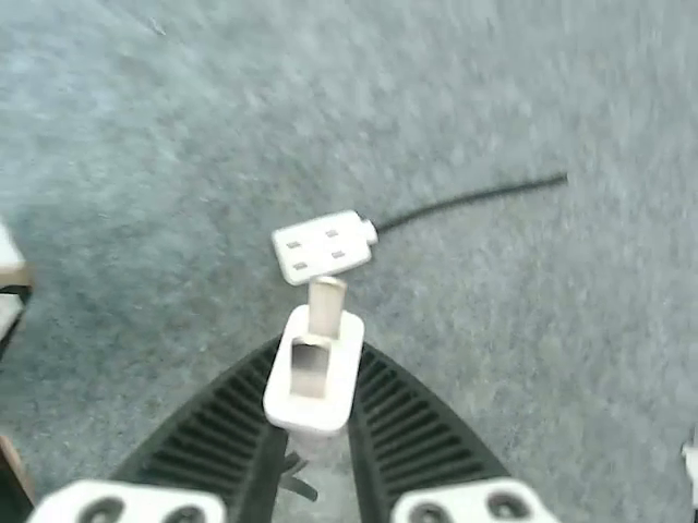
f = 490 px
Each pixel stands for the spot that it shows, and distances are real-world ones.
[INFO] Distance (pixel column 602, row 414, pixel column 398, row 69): 25.6 centimetres
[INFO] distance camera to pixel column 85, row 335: 26.5 centimetres
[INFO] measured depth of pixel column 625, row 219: 32.1 centimetres
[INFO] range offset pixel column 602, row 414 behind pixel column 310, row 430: 22.5 centimetres
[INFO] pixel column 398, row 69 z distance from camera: 28.9 centimetres
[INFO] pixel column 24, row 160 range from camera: 25.6 centimetres
